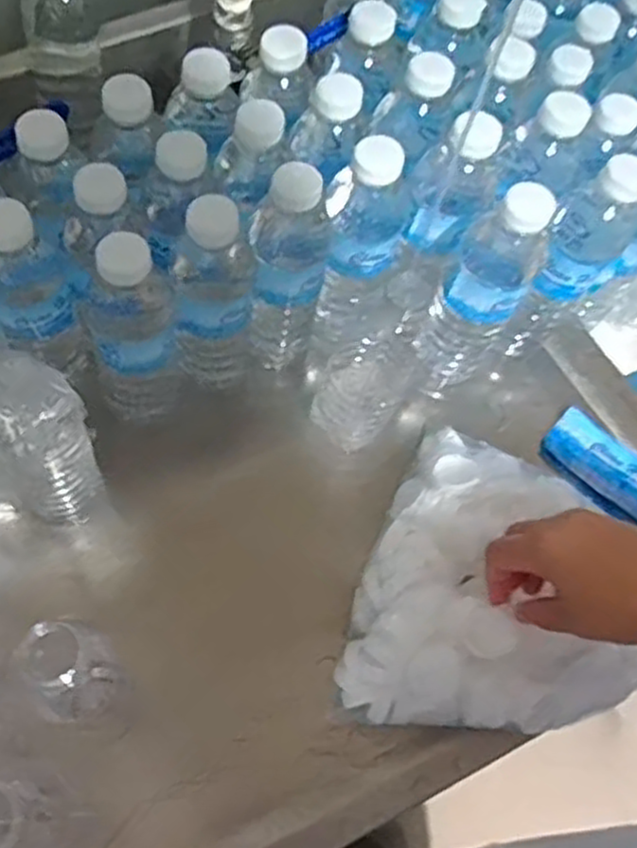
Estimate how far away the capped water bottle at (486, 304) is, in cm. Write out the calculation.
Edge pixels: (539, 184), (425, 396)
True span ≈ 17.2 cm
Span in the image = sqrt((539 - 425)^2 + (396 - 184)^2) = 241 px
Focal length ≈ 760 px
Distance from the camera = focal length * true span / span in the image = 760 * 17.2 / 241 = 54.2 cm
